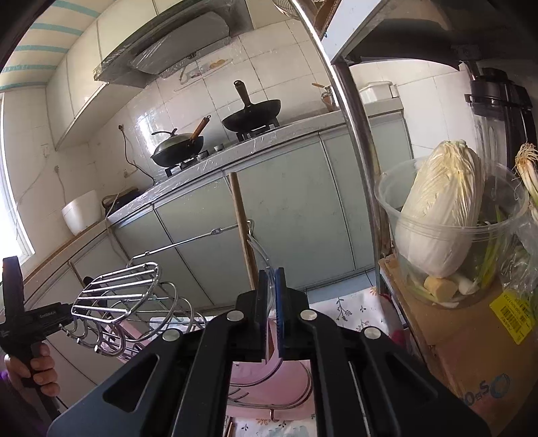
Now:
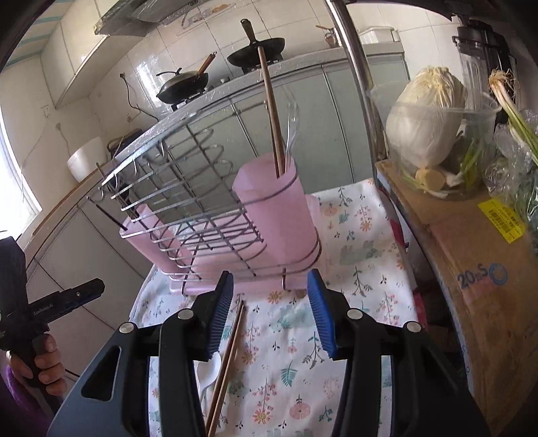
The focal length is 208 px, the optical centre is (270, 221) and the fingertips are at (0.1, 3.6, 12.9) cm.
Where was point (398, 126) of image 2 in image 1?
[410, 241]
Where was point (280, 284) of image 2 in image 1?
[268, 414]
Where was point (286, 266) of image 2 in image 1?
[274, 402]
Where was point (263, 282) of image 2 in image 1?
[250, 409]
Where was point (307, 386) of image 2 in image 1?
out of view
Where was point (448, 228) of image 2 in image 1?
[455, 345]
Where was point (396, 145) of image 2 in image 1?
[407, 257]
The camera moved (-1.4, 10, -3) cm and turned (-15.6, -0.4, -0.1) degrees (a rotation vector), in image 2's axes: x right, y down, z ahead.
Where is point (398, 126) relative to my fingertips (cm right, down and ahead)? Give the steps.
Same point in image 1: (410, 241)
Lens distortion: too large to triangulate
Estimated depth ≈ 22.7 cm
Right of the camera ≈ 18.0 cm
Down from the camera ≈ -13.3 cm
Offset = (right, down, depth) - fingertips = (18.0, -13.3, 22.7) - (0.1, 3.6, 12.9) = (17.9, -16.9, 9.8) cm
Would the fingertips close on that exact spot? no
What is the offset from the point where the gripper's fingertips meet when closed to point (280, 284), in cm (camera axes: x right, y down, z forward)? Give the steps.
Same point in image 1: (268, 414)
Lens distortion: too large to triangulate
Estimated depth ≈ 24.9 cm
Right of the camera ≈ 1.2 cm
Down from the camera ≈ 7.8 cm
Offset = (right, down, depth) - fingertips = (1.2, 7.8, 24.9) - (0.1, 3.6, 12.9) = (1.1, 4.2, 12.0) cm
Would the fingertips close on that exact spot? no
